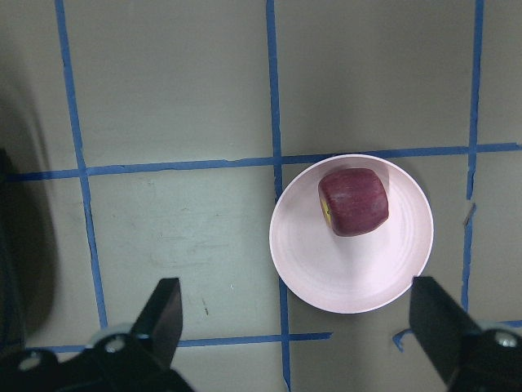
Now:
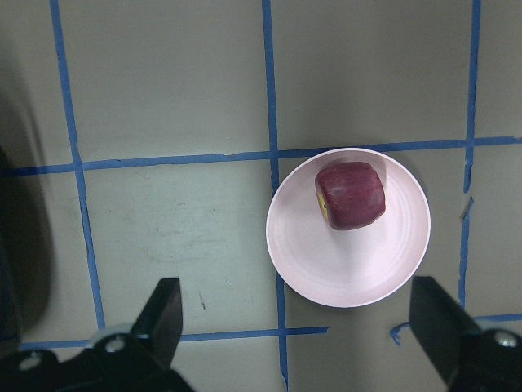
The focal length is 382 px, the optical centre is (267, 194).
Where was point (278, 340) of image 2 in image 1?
[281, 345]
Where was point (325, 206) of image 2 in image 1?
[329, 212]
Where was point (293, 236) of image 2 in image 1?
[296, 242]
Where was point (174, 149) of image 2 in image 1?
[178, 155]
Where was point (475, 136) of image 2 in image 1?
[478, 143]
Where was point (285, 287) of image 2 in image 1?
[289, 292]
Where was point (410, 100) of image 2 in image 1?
[413, 107]
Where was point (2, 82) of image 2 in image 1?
[8, 88]
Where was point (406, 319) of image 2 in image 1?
[408, 324]
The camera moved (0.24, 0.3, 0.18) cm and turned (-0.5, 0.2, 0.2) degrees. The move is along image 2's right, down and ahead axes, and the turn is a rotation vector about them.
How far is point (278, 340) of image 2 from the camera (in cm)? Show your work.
In image 1: (281, 345)
Lens distortion: small
Without the rotation = (281, 345) rotated by (0.5, -0.2, -0.2) degrees = (280, 341)
Shift in x = 280 - 278 = 2 px, too small to triangulate
Estimated depth: about 50.9 cm
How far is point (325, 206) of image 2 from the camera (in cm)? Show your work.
In image 1: (329, 212)
Lens distortion: small
Without the rotation = (329, 212) rotated by (0.5, -0.2, -0.2) degrees = (328, 208)
Shift in x = 328 - 325 = 3 px, too small to triangulate
Estimated depth: about 41.3 cm
